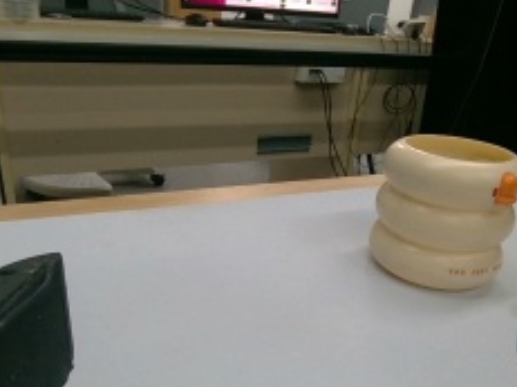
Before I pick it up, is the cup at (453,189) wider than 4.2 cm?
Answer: yes
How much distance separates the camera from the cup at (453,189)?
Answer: 12.9 in
